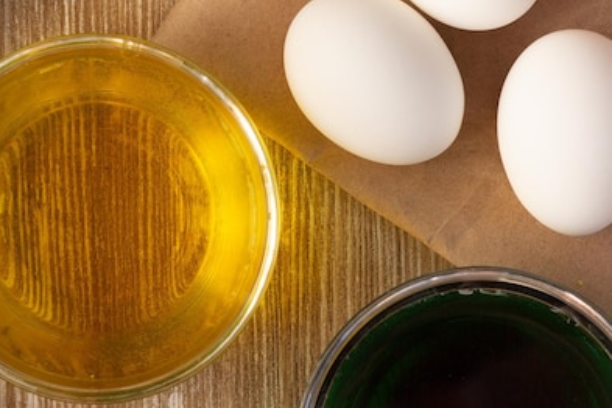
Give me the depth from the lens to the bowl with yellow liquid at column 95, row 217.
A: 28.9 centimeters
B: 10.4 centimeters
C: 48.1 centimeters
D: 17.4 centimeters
C
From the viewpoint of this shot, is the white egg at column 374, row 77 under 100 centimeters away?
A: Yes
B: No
A
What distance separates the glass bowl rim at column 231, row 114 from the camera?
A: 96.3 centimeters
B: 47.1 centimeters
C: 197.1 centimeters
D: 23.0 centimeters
B
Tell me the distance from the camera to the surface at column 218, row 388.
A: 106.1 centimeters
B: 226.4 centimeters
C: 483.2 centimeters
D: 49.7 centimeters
D
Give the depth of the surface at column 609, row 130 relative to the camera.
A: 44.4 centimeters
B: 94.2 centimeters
A
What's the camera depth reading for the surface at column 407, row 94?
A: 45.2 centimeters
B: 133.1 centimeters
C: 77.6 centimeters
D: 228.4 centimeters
A
